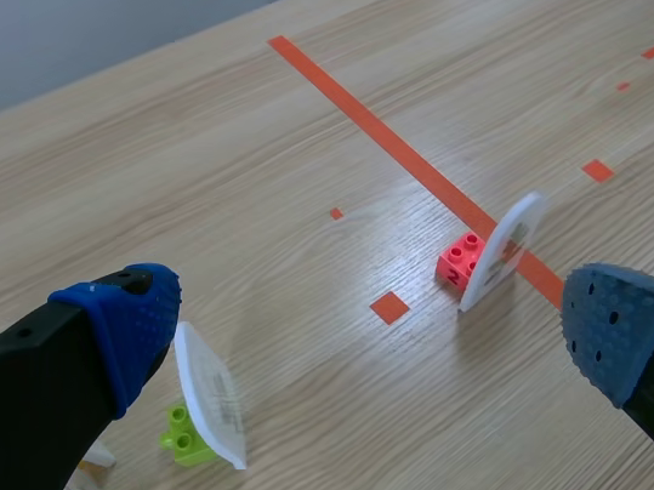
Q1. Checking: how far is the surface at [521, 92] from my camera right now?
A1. approx. 0.43 meters

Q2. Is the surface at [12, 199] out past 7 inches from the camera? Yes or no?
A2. yes

